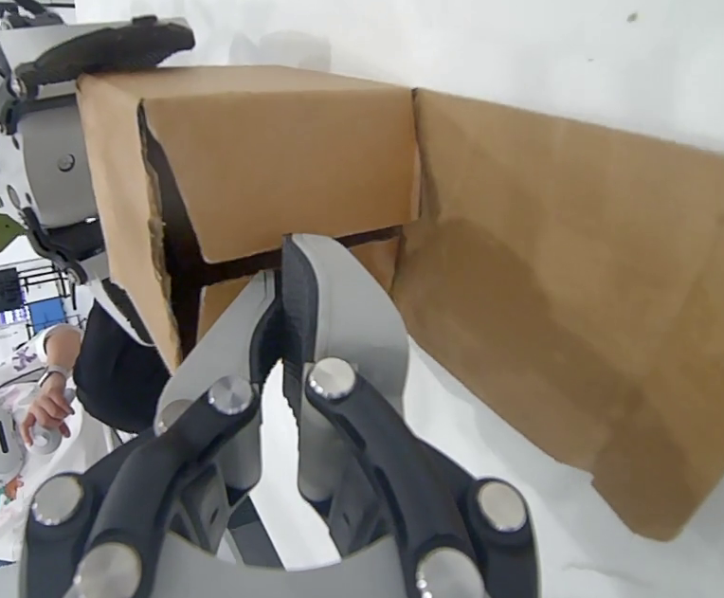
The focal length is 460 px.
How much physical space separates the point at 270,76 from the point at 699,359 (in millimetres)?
131

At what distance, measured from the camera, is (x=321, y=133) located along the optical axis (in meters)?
0.117

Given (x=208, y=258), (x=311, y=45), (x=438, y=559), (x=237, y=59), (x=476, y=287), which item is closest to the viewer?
(x=438, y=559)

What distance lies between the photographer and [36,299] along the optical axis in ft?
16.221

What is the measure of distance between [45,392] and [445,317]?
0.953m

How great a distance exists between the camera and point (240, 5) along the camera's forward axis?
0.189m

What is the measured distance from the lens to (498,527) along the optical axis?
70mm

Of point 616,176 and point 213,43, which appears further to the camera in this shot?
point 213,43

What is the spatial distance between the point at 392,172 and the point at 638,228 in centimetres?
6.5

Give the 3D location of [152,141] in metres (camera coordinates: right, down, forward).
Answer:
(-0.050, -0.038, 0.100)

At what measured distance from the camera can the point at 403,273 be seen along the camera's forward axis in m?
0.159

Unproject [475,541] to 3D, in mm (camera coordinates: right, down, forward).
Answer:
(16, 35, 70)

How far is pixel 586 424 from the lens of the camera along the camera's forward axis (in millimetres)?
122

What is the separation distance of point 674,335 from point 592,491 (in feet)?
0.166

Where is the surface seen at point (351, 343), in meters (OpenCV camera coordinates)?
(-0.003, 0.009, 0.093)

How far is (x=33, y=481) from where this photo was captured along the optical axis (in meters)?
0.837

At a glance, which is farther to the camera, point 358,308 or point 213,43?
point 213,43

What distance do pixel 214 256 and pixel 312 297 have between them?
3.0 cm

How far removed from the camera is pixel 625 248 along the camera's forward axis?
0.101 metres

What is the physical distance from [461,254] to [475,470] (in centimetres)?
7.6

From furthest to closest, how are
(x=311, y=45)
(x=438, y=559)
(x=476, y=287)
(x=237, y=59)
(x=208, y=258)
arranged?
1. (x=237, y=59)
2. (x=311, y=45)
3. (x=476, y=287)
4. (x=208, y=258)
5. (x=438, y=559)

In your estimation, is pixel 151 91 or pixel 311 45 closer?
pixel 151 91

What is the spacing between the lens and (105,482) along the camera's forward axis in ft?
0.233
